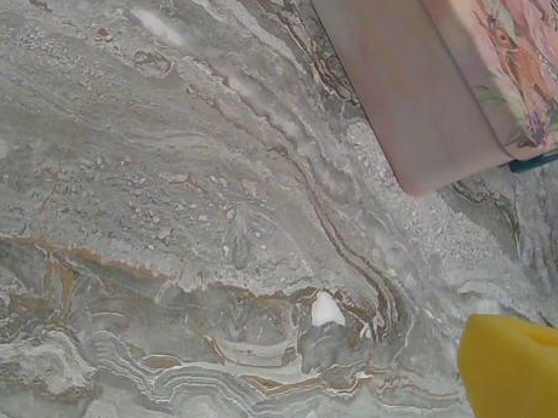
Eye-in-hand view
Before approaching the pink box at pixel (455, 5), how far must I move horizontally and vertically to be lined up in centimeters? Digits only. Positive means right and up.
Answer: (+12.8, +3.8)
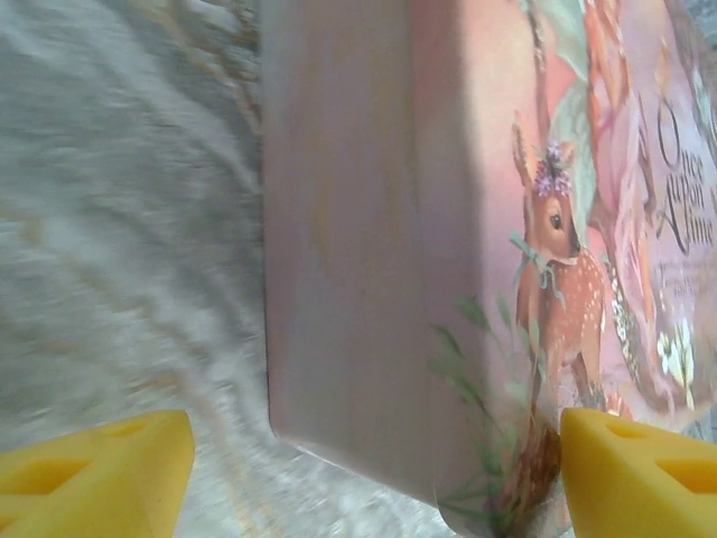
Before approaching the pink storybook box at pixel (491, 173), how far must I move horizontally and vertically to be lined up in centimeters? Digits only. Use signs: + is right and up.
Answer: (+2.3, +5.2)
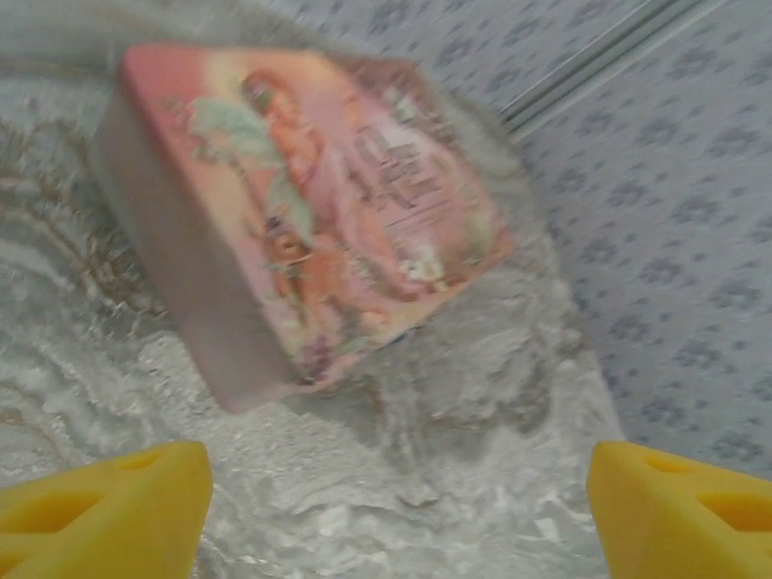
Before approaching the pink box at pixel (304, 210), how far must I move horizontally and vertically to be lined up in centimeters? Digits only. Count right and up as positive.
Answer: (-4.8, +0.4)
